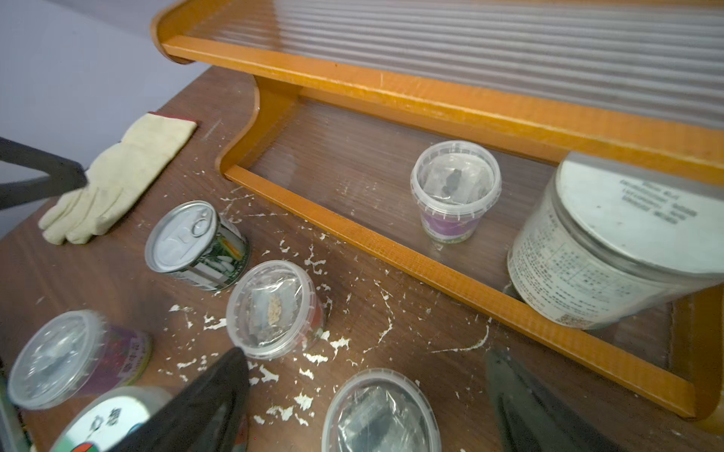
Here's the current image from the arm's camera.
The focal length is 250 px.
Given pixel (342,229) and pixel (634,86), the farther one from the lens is pixel (342,229).
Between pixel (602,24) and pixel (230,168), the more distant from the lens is pixel (230,168).
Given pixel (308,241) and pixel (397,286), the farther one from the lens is pixel (308,241).
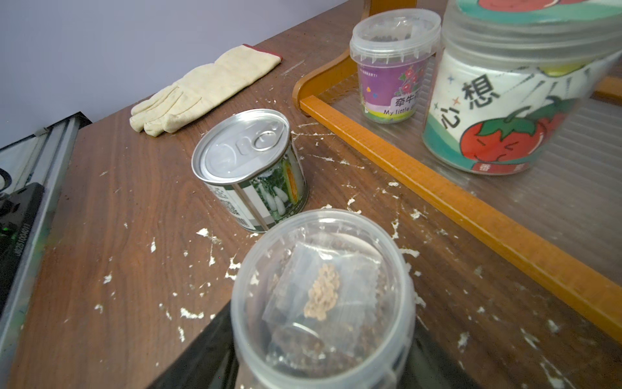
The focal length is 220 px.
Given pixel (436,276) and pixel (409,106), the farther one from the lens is pixel (409,106).
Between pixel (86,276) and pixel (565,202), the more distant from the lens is pixel (86,276).
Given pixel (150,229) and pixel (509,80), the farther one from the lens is pixel (150,229).
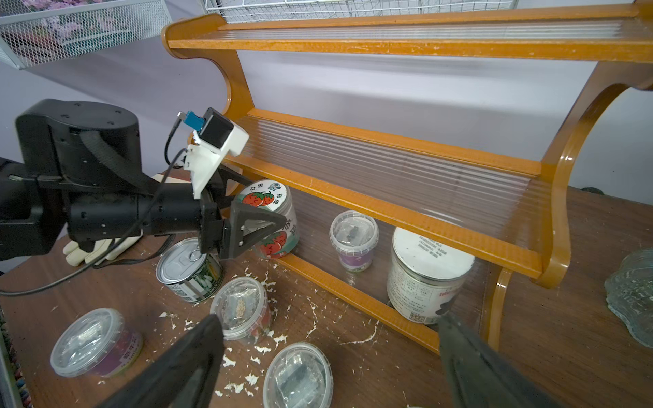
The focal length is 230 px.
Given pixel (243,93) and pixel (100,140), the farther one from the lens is pixel (243,93).
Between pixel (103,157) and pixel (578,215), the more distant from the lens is pixel (578,215).
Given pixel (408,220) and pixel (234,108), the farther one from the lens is pixel (234,108).
